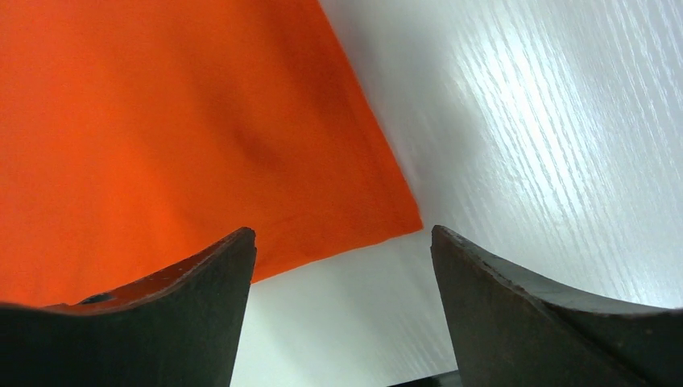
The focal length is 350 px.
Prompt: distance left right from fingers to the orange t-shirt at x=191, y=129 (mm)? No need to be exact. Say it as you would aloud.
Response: Left: eighty-five millimetres.

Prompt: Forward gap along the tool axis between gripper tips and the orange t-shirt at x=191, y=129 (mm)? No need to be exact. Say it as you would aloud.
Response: Sixty-eight millimetres.

